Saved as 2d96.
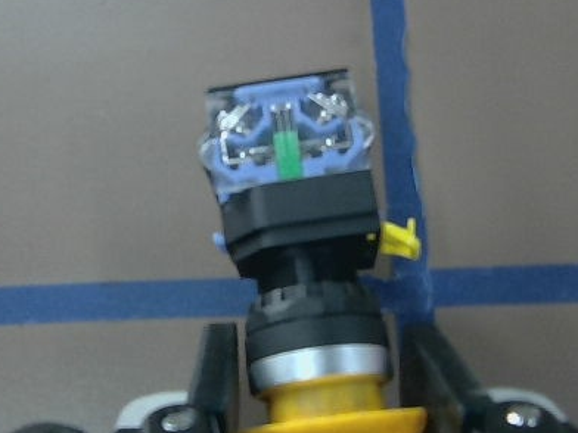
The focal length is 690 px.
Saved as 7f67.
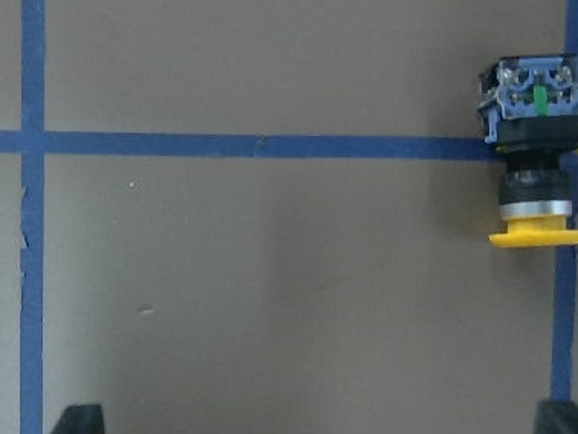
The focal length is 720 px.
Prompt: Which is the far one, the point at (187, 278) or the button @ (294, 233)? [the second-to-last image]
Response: point at (187, 278)

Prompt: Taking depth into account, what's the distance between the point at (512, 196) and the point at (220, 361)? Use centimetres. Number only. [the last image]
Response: 14

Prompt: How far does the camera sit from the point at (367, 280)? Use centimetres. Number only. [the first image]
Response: 17

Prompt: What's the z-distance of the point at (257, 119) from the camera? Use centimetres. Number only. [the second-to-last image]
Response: 15

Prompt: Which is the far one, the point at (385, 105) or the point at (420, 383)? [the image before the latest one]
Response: point at (385, 105)

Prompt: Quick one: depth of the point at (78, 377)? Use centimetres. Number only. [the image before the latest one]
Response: 16

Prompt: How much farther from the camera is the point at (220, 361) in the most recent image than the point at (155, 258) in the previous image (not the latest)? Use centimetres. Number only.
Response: 13

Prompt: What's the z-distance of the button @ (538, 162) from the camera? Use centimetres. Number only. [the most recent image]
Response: 29

